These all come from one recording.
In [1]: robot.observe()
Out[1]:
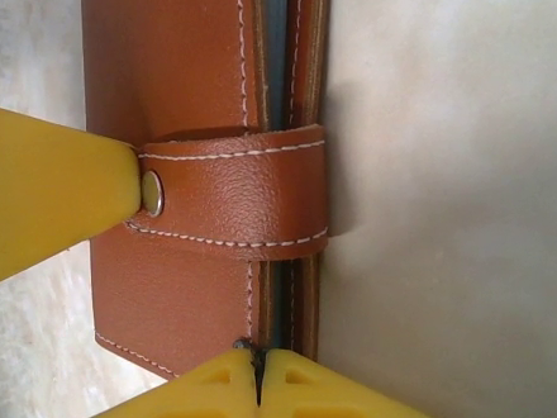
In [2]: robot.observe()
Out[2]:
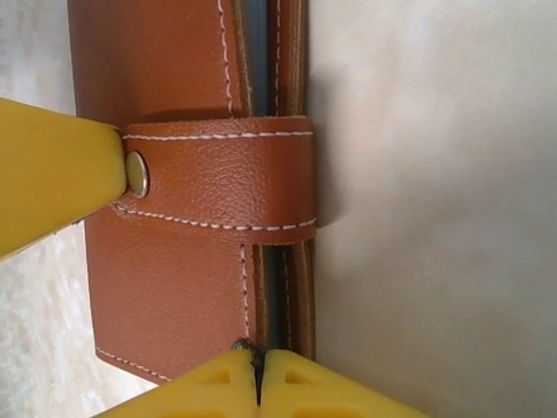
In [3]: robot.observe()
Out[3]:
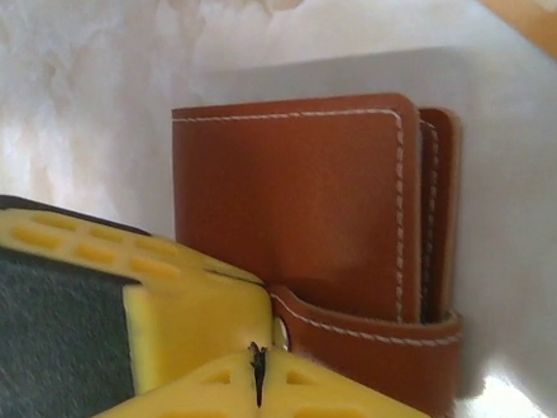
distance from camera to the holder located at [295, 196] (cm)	10.8
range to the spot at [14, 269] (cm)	8.0
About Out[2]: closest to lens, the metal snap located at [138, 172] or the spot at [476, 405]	spot at [476, 405]
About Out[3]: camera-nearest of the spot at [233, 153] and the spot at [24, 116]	spot at [233, 153]
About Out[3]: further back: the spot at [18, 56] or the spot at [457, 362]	spot at [18, 56]
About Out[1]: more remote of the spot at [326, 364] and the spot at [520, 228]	spot at [326, 364]
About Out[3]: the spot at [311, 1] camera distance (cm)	11.9
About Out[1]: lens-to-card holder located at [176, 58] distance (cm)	9.6
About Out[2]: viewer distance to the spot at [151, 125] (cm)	9.7
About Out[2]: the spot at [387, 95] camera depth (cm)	8.1
